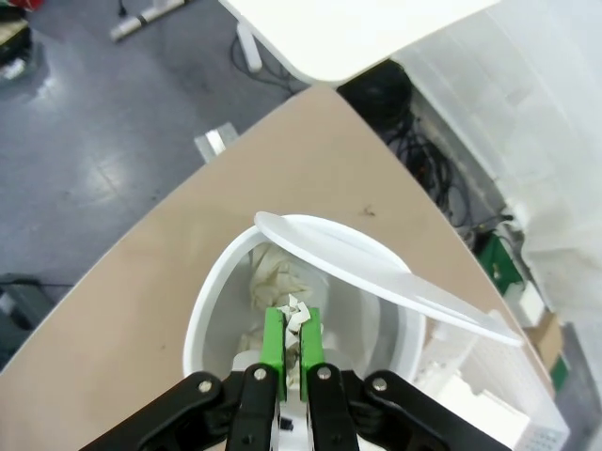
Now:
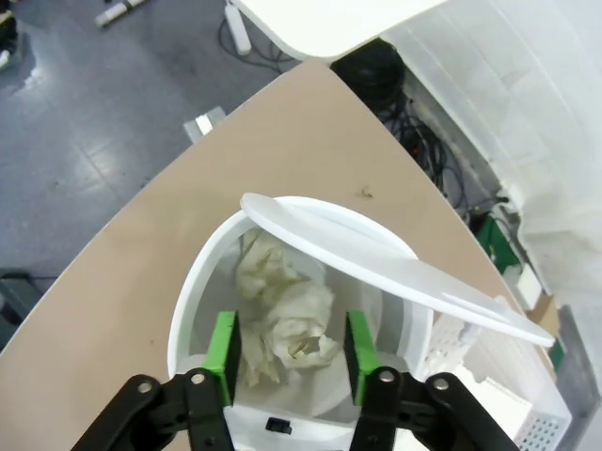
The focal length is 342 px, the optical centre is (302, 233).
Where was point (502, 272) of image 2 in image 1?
[504, 290]
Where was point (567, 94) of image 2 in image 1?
[571, 112]
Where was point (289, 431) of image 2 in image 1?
[291, 429]
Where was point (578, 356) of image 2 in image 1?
[582, 374]
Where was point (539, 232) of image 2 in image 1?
[543, 250]
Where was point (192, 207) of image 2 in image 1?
[205, 222]
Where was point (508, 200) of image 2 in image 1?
[513, 218]
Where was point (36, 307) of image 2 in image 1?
[53, 311]
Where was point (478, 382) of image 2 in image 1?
[475, 394]
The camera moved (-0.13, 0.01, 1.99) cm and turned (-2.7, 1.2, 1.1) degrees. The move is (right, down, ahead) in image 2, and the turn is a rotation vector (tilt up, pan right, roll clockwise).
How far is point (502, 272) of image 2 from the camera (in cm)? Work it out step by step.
Match in image 1: (504, 290)
Lens distortion: too large to triangulate
Depth ≈ 130.9 cm
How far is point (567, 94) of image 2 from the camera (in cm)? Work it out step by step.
Match in image 1: (571, 112)
Lens distortion: too large to triangulate
Depth ≈ 86.5 cm
